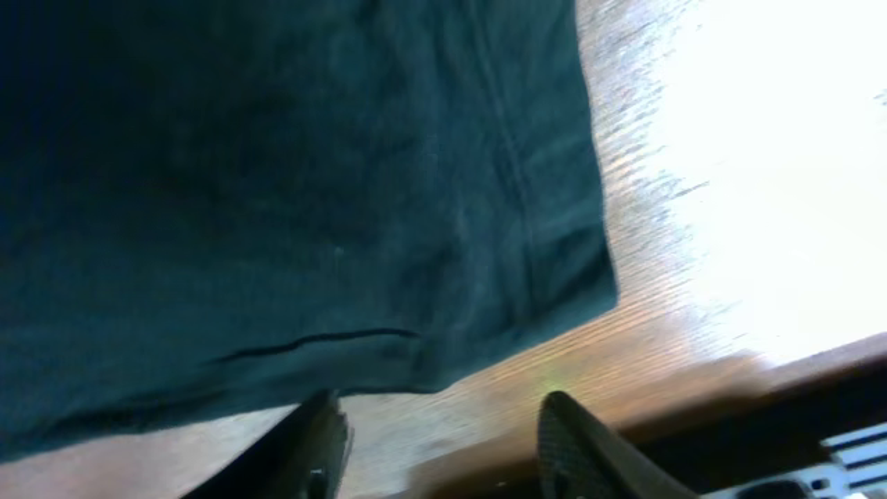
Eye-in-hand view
Side offset from my fingertips to the navy garment @ 302,207? Measure in centimeters. Tell me briefly.
Answer:
Estimate: 4.0 cm left.
What advance is still needed to bring the fingertips level with the navy garment @ 302,207? Measure in centimeters. Tell me briefly.
Answer:
About 5.1 cm, forward only.
From the gripper's perspective, how far above or below its aim is the navy garment @ 302,207? Measure in centimeters. Tell me briefly.
Answer:
Target offset 2.8 cm up.
